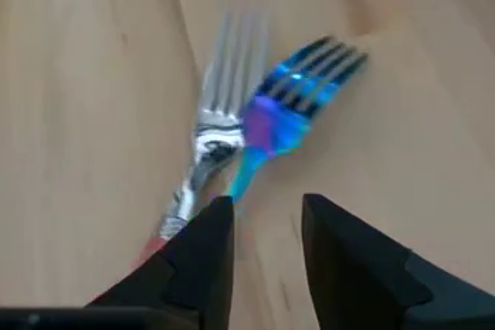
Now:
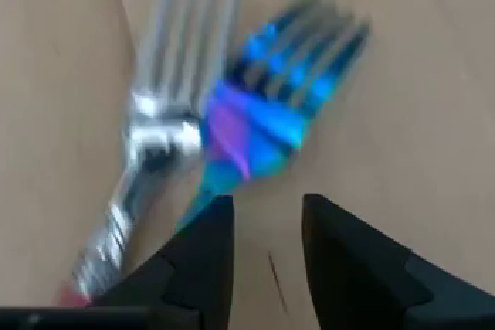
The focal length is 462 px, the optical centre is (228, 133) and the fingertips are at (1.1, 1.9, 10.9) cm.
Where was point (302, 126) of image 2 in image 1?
[311, 119]
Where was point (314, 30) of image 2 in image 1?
[322, 60]
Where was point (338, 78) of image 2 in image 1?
[338, 88]
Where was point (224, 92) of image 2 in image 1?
[257, 102]
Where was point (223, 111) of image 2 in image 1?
[256, 113]
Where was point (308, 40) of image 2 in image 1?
[316, 67]
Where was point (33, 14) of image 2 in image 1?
[132, 62]
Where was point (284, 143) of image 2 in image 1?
[299, 131]
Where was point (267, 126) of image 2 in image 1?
[286, 120]
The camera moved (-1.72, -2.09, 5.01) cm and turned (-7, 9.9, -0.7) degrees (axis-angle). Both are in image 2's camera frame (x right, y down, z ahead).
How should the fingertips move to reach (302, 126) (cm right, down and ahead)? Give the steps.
Match in image 1: (311, 119)
Lens distortion: small
Corrected for the turn = (311, 119) rotated by (7, -9.9, 0.7) degrees = (231, 63)
Shift in x = 231 − 302 = -71 px
Pixels from centre = 231 − 228 = 3 px
Depth = (focal length × move right − pixels from centre × move ahead) / shift = (462 × (-1.72) − 3 × 5.01) / (-71) = (-794.64 − 15.03) / (-71) = -809.67 / (-71) = 11.4 cm
Right of the camera = (x − centre x) × depth / focal length = (302 − 228) × 11.4 / 462 = 1.8 cm
Down from the camera = (y − centre y) × depth / focal length = (126 − 133) × 11.4 / 462 = -0.2 cm
From the fingertips = (right, down, depth) − fingertips = (1.8, -0.2, 11.4) − (1.1, 1.9, 10.9) = (0.7, -2.1, 0.5) cm
Would closing now pinch that exact spot? maybe
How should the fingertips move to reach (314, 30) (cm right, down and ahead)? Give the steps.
Match in image 1: (322, 60)
Lens distortion: small
Corrected for the turn = (322, 60) rotated by (7, -9.9, 0.7) degrees = (243, 3)
Shift in x = 243 − 314 = -71 px
Pixels from centre = 243 − 228 = 15 px
Depth = (focal length × move right − pixels from centre × move ahead) / shift = (462 × (-1.72) − 15 × 5.01) / (-71) = (-794.64 − 75.15) / (-71) = -869.79 / (-71) = 12.3 cm
Right of the camera = (x − centre x) × depth / focal length = (314 − 228) × 12.3 / 462 = 2.3 cm
Down from the camera = (y − centre y) × depth / focal length = (30 − 133) × 12.3 / 462 = -2.7 cm
From the fingertips = (right, down, depth) − fingertips = (2.3, -2.7, 12.3) − (1.1, 1.9, 10.9) = (1.2, -4.6, 1.4) cm
Would closing now pinch that exact spot? no
